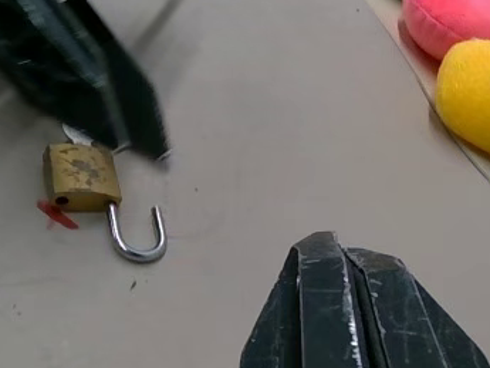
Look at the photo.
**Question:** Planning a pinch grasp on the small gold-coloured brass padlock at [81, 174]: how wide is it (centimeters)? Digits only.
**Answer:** 2.5

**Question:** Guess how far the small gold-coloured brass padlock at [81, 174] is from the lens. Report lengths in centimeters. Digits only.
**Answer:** 20.0

